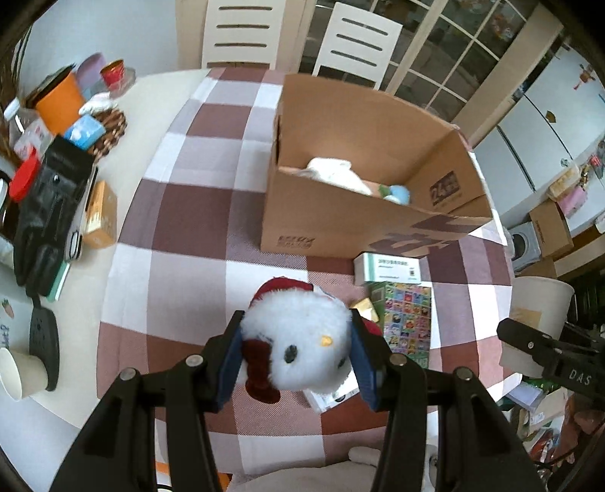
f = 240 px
Question: Point (119,175) and point (280,216): distance? In inches, please. Leave out the unit.
Answer: 11.7

Question: How far does point (171,104) lie from the point of view of this shot? In inches, please. Leave out the unit.
Answer: 14.4

Question: What's the camera depth reading for point (273,325)? In inches, please. Leave out the unit.
Answer: 3.7

Question: What distance separates point (151,100) from point (171,104)? In inches, please. Leave out the unit.
Answer: 2.5

Question: Report the depth value at point (119,175). In inches, please. Leave out the unit.
Answer: 11.0

Question: Q: distance between point (364,155) and point (483,203)? In inches, please. Leave out the unit.
Answer: 7.1

